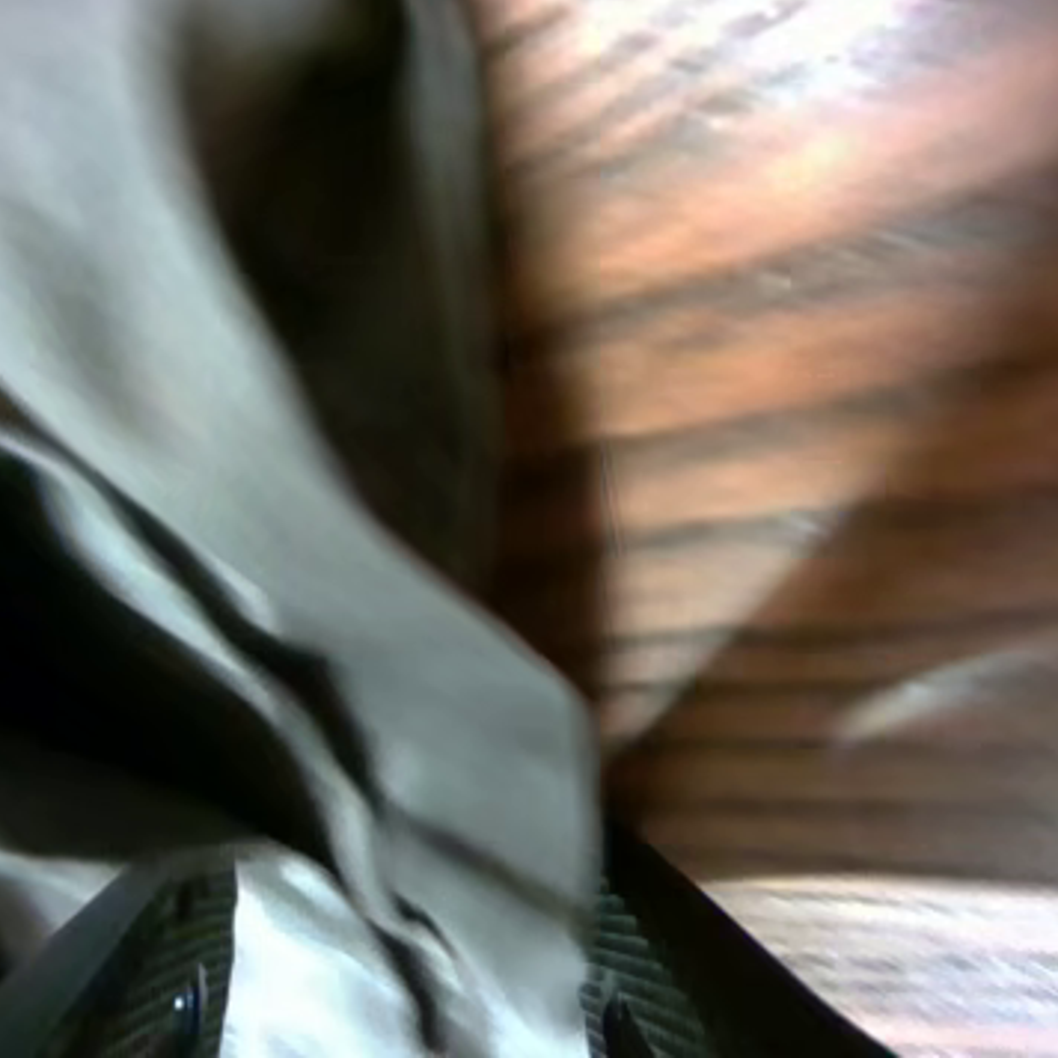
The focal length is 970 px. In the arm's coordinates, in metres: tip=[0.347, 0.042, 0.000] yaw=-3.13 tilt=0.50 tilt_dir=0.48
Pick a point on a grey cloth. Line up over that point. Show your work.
Grey cloth: at (16, 251)
Where the gripper would land: (399, 873)
Error right in the image ≈ -0.034 m
Error up in the image ≈ 0.057 m
Image right, in the arm's axes = (cos(yaw), sin(yaw)) = (cos(-3.13), sin(-3.13)) = (-1.000, -0.012)
Image up, in the arm's axes = (-sin(yaw), cos(yaw)) = (0.012, -1.000)
Move = error right × image right + error up × image up = -0.034 × (-1.000, -0.012) + 0.057 × (0.012, -1.000) = (0.035, -0.057) m
Goal = tip + move = (0.347, 0.042) + (0.035, -0.057) = (0.382, -0.015) m
Distance to move = √(0.035² + (-0.057)²) = 0.067 m
Lined up before the move (within 0.02 m)? 0.067 ≥ 0.02, so no
